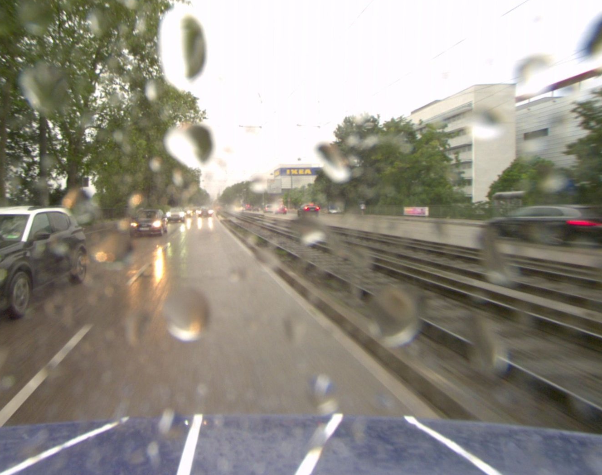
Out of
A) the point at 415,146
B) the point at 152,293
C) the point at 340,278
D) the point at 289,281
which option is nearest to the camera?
the point at 152,293

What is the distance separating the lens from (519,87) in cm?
8919

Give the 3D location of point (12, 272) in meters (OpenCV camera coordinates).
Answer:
(-3.94, 0.51, 4.93)

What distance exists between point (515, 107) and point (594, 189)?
219 feet

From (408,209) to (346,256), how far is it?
35439 millimetres

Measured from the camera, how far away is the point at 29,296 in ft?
17.7

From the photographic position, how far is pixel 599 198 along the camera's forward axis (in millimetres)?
30273

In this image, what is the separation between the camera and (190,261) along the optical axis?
39.0ft

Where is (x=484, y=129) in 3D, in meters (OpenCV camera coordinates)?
(33.13, -20.93, 88.63)

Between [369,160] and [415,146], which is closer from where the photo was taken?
[415,146]

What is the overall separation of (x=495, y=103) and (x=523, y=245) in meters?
79.6

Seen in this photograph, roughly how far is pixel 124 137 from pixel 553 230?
1210 inches

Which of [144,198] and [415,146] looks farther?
[144,198]

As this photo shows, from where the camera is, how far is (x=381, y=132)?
5953 cm

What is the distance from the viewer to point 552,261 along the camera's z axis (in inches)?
543

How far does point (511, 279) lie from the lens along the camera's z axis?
1134cm

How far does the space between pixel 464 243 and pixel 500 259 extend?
671cm

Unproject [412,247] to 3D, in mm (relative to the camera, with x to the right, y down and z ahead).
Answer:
(3852, 329, 17080)

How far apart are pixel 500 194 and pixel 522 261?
52899mm

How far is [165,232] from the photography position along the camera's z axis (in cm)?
2224

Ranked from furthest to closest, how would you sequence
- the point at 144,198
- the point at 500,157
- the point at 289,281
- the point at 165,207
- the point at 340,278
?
1. the point at 500,157
2. the point at 165,207
3. the point at 144,198
4. the point at 340,278
5. the point at 289,281

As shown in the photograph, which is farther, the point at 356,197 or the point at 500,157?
the point at 500,157

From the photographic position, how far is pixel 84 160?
90.8ft
